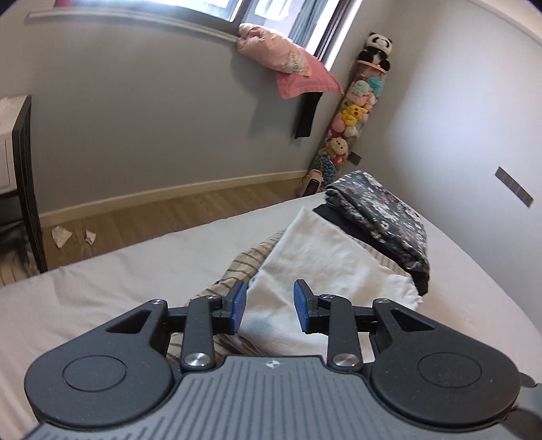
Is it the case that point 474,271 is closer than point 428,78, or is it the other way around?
point 474,271

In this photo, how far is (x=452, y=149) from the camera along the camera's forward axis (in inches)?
61.06

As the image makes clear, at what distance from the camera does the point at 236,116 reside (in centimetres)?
128.7

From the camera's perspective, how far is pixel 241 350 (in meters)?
0.18

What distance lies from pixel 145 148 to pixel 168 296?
2.987 feet

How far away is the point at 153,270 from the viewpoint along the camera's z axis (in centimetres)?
39.3

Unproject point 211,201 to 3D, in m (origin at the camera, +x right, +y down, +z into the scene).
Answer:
(-0.351, -0.148, 1.466)

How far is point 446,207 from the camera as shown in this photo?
1.68m

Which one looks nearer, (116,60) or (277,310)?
(277,310)

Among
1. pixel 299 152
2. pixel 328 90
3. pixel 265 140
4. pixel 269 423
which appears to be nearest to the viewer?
pixel 269 423

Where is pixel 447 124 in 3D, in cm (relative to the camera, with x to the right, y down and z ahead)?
(138.3, -80.5, 152.1)

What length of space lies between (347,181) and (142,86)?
0.87m

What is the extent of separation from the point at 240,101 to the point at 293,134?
1.972 ft

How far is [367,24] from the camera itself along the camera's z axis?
1413 millimetres

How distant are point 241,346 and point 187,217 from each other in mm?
1195

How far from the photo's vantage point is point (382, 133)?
6.189 feet

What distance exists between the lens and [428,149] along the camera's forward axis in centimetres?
168.0

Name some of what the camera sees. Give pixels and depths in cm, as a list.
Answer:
- panda plush (379, 44): 148.4 cm
- bed (102, 291): 31.3 cm
- pink pillow (288, 61): 106.8 cm
